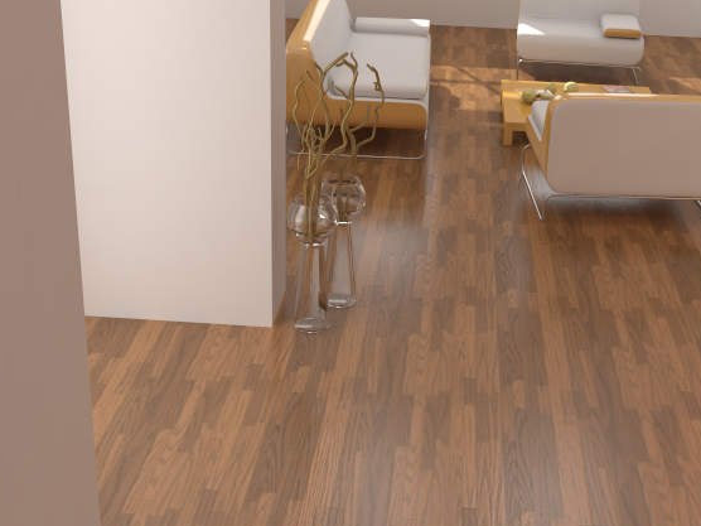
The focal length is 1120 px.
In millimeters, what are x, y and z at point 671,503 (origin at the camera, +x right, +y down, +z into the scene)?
(1000, 750, 3484)

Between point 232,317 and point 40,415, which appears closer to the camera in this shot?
point 40,415

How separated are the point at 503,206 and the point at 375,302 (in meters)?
1.35

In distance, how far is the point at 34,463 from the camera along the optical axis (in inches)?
76.8

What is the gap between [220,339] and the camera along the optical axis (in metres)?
4.42

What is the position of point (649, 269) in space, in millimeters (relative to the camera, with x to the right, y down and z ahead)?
(1380, 29, 5114)

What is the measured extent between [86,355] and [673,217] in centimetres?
416

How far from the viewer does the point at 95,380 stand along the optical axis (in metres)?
4.12

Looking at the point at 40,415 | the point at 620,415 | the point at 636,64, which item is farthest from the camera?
the point at 636,64

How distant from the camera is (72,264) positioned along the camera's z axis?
2073mm

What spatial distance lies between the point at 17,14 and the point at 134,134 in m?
2.53

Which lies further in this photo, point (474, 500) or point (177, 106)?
point (177, 106)

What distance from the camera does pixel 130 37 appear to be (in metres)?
4.09

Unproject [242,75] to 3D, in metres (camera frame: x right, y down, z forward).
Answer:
(-0.40, -0.69, 4.11)

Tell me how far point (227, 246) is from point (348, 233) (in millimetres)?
519

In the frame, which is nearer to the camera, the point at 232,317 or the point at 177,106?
the point at 177,106

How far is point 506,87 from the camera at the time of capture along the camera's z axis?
7402 mm

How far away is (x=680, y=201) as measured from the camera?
594 centimetres

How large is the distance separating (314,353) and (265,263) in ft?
1.34

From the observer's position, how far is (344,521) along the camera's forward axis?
3.38 m

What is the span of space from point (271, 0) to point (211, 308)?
4.14 feet

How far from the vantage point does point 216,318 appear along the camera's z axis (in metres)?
4.53

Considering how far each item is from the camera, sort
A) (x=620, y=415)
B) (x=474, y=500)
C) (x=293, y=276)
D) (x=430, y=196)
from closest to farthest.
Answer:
(x=474, y=500) → (x=620, y=415) → (x=293, y=276) → (x=430, y=196)
